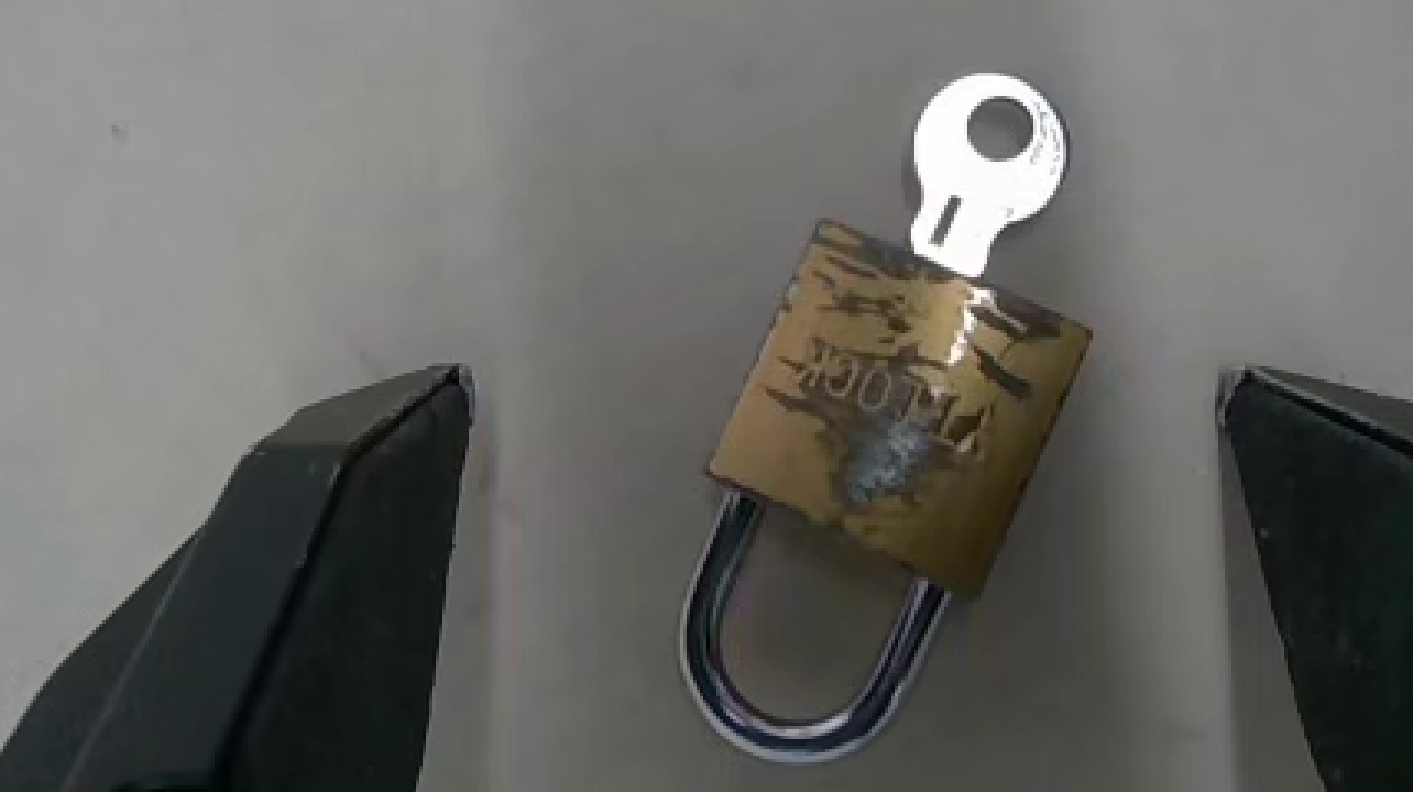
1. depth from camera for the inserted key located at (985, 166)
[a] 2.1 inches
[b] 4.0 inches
b
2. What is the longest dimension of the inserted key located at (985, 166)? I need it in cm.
1.6 centimeters
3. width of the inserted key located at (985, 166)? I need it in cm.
1.1 centimeters
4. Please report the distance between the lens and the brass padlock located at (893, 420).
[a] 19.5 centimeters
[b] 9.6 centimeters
b
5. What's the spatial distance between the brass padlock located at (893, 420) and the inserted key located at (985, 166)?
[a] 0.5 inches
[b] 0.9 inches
b
